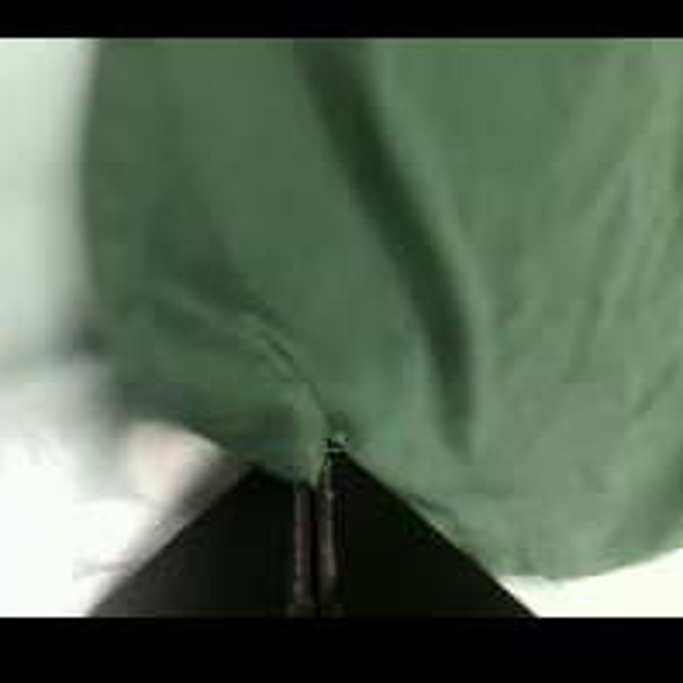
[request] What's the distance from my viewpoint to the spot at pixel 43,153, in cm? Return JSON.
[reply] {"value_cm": 13.9}
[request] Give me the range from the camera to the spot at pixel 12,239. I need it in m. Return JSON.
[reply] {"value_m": 0.142}
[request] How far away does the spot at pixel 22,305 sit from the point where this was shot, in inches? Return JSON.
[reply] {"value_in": 5.8}
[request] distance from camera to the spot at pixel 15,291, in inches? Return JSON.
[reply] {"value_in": 5.7}
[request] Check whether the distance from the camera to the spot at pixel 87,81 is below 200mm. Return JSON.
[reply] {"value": true}
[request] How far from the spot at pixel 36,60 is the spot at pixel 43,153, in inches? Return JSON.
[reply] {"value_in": 0.6}
